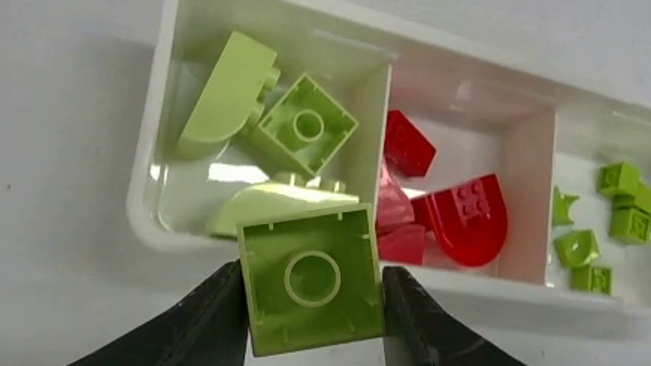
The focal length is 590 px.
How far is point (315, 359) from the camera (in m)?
0.260
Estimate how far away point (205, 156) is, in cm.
23.3
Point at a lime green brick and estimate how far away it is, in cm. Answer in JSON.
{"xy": [629, 221], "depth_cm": 31.6}
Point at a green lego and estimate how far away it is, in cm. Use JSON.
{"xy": [309, 266], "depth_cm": 13.8}
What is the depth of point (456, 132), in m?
0.290
